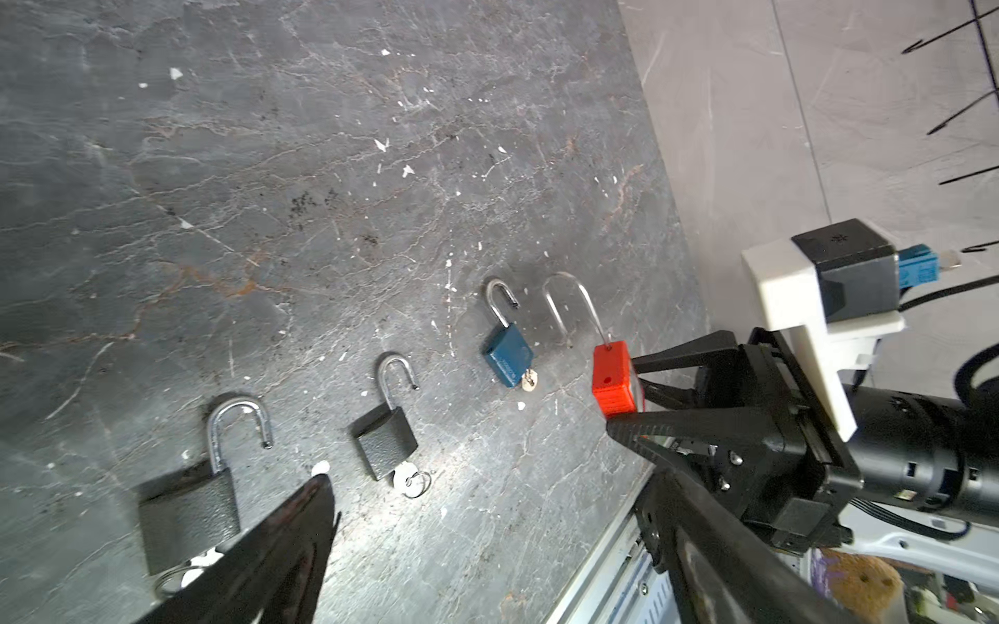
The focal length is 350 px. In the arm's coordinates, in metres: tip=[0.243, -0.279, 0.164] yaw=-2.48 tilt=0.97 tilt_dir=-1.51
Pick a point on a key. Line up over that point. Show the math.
Key: at (407, 481)
Where the gripper would land: (332, 449)
Error right in the image ≈ 0.048 m
Error up in the image ≈ -0.022 m
Image right, in the arm's axes = (cos(yaw), sin(yaw)) = (cos(-2.48), sin(-2.48)) = (-0.789, -0.614)
Image up, in the arm's axes = (-sin(yaw), cos(yaw)) = (0.614, -0.789)
Move = error right × image right + error up × image up = 0.048 × (-0.789, -0.614) + (-0.022) × (0.614, -0.789) = (-0.051, -0.012) m
New position = tip + move = (0.243, -0.279) + (-0.051, -0.012) = (0.192, -0.291) m
Distance to move = √((-0.051)² + (-0.012)²) = 0.052 m
Lined up already (within 0.02 m)? 0.052 ≥ 0.02, so no
